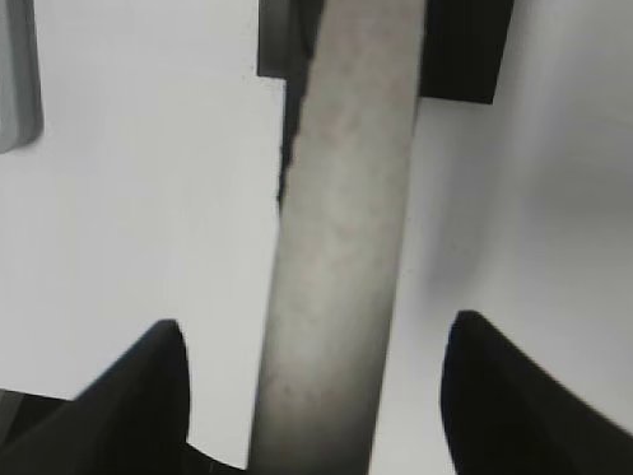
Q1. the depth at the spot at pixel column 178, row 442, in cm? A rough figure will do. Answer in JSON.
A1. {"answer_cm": 11}

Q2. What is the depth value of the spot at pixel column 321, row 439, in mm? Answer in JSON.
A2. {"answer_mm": 88}

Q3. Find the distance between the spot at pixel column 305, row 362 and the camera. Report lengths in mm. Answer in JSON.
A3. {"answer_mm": 85}

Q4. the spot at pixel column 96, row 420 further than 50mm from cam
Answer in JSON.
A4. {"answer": true}

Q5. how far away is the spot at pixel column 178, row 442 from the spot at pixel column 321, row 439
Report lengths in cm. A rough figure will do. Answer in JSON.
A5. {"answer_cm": 4}

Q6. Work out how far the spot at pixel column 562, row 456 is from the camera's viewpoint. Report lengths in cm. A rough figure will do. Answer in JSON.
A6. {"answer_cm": 7}

